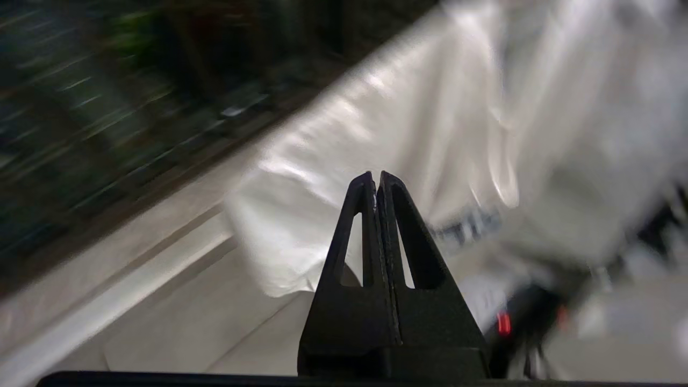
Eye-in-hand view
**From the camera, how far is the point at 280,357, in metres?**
0.884 metres

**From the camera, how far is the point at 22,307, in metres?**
0.760 metres

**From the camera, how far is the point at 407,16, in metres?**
1.015 metres

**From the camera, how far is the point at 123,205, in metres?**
0.792 metres

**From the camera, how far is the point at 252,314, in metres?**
0.944 metres

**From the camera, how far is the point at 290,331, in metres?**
0.917 metres

